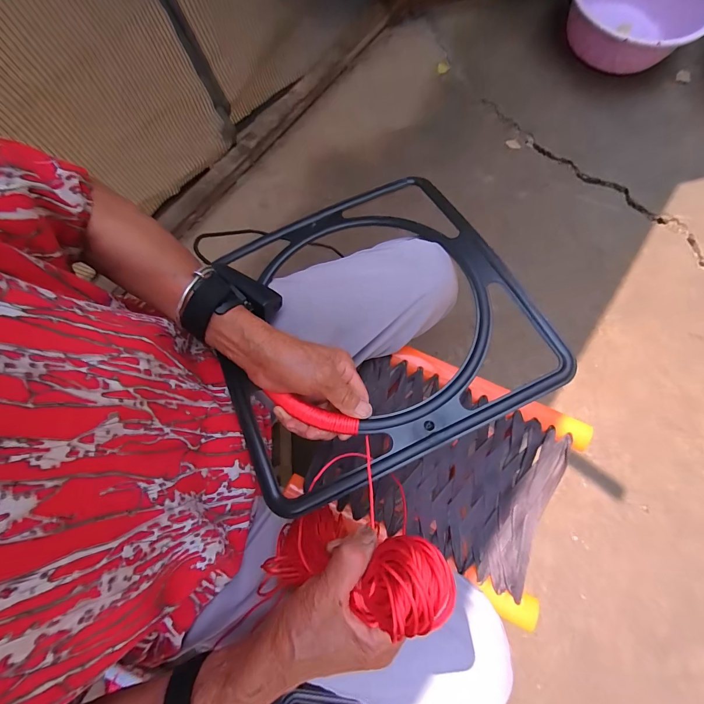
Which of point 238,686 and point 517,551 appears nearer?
point 238,686

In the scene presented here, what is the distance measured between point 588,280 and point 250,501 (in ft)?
2.966

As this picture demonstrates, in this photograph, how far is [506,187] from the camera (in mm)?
895

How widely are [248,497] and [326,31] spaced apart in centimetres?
129.0

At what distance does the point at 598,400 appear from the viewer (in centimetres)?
75.4

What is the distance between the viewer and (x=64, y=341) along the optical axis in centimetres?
20.0

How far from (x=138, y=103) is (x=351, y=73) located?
1258 millimetres

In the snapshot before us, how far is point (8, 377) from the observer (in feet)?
0.541

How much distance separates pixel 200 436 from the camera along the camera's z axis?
312 millimetres

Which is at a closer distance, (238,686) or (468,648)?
(238,686)

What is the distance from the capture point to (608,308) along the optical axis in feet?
2.622

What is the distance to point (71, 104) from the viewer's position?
5.694 feet

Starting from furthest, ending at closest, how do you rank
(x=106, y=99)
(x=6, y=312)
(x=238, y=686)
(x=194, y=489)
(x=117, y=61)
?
(x=106, y=99) > (x=117, y=61) > (x=194, y=489) > (x=238, y=686) > (x=6, y=312)

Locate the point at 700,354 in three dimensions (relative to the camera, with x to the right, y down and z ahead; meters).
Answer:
(0.805, 0.005, 0.776)

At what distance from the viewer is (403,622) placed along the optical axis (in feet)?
0.669

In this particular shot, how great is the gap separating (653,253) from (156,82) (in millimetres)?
1983

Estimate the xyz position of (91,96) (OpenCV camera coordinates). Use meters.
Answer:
(-1.313, -1.286, 1.692)

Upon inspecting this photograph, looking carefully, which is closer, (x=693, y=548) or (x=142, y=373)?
(x=142, y=373)

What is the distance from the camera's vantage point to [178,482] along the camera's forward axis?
0.880 feet

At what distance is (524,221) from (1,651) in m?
1.059

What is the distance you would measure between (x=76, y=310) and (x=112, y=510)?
0.130 metres

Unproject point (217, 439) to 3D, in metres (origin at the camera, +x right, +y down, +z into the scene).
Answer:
(-0.132, 0.085, 0.329)

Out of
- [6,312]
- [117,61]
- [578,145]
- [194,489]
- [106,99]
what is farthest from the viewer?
[106,99]
